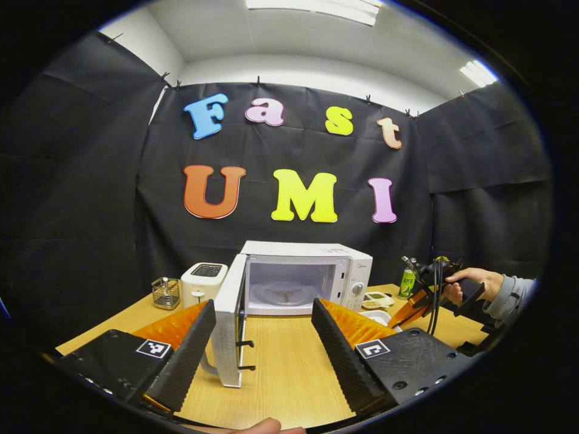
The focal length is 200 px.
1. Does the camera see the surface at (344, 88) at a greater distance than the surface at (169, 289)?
yes
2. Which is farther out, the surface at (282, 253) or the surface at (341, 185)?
the surface at (341, 185)
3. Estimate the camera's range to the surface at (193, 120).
roughly 83.5 cm
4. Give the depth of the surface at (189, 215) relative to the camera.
roughly 82.1 cm
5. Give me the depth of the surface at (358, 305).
roughly 52.8 cm
